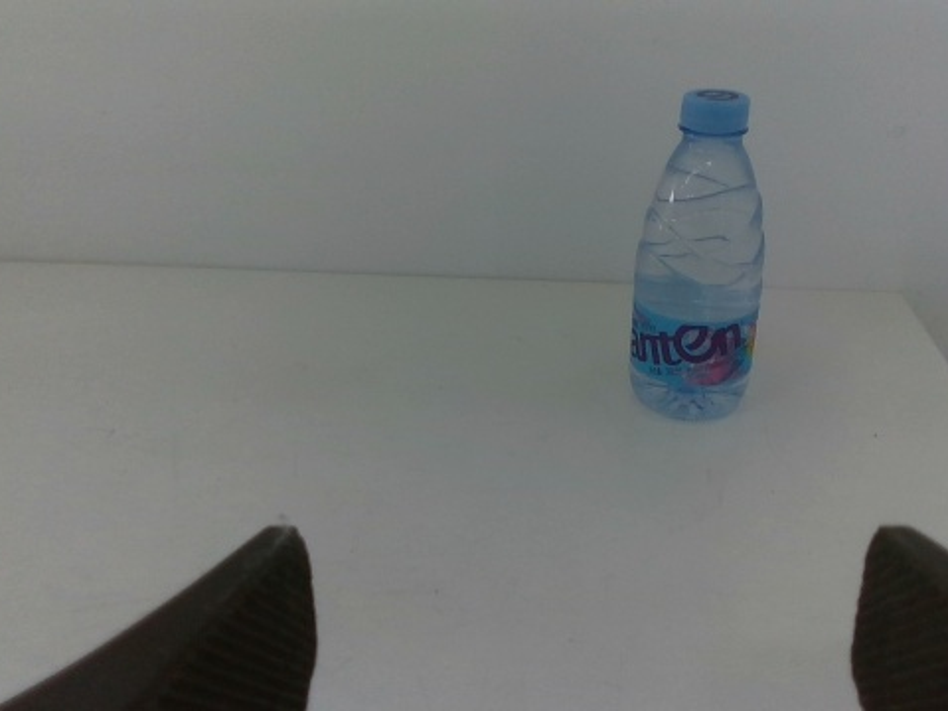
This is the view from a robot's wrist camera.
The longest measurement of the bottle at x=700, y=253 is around 0.168 metres.
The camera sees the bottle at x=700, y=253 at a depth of 0.431 metres.
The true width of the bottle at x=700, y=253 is 0.061 metres.
